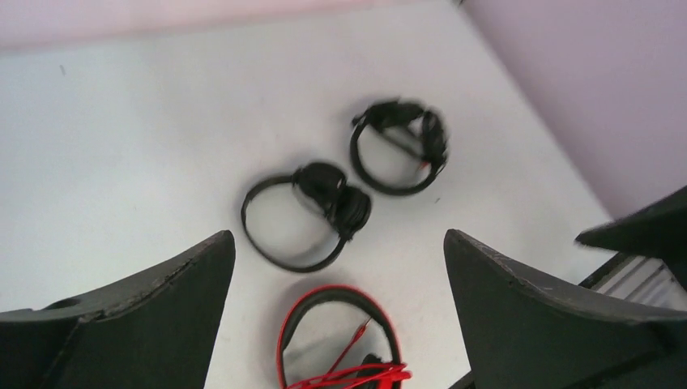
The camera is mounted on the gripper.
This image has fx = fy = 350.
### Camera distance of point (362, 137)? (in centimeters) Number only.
62.3

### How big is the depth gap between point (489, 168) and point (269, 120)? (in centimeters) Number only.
10.3

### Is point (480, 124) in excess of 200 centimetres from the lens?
No

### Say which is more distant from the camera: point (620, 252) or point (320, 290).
point (320, 290)

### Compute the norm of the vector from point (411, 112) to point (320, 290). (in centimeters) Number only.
33.2

